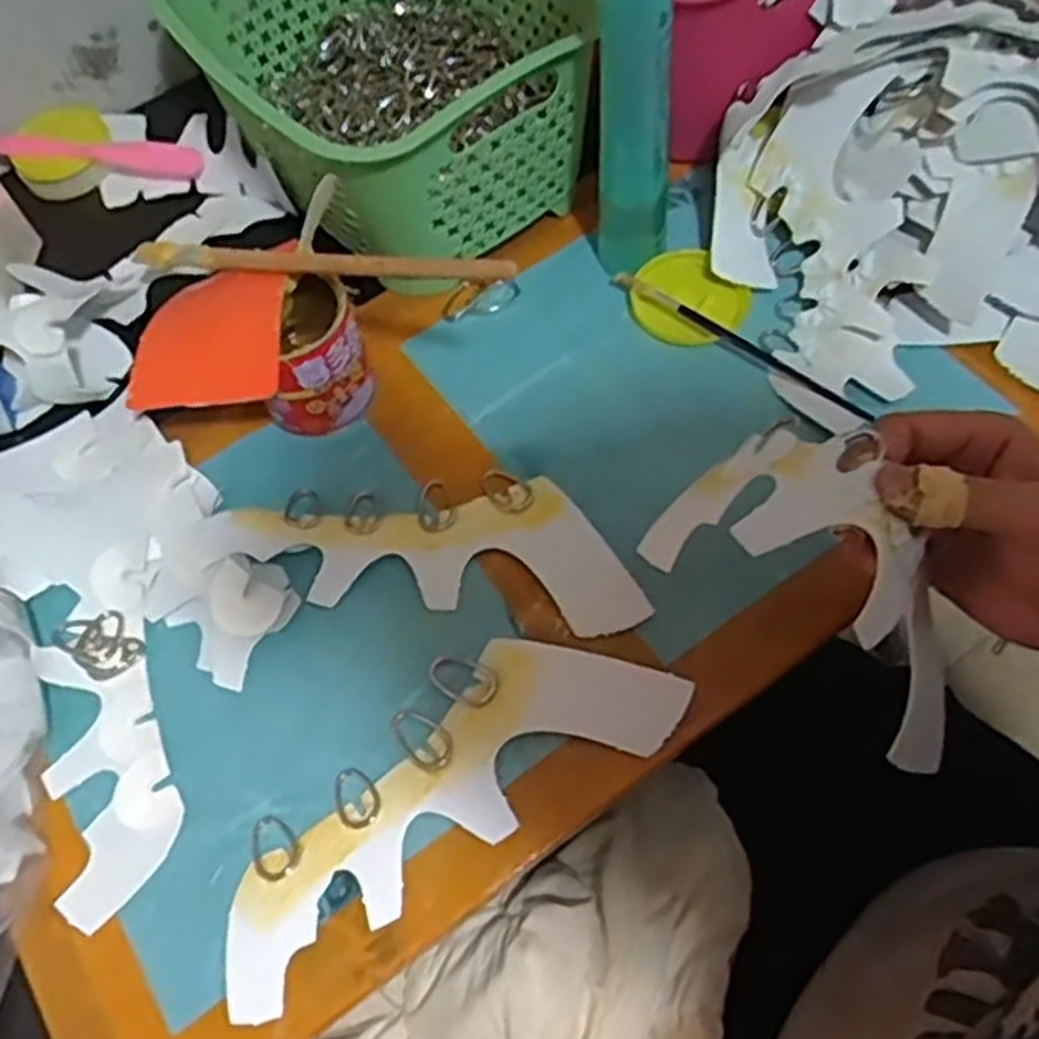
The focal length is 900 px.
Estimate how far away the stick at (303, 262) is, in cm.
44.5
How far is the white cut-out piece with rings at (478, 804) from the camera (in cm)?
39.9
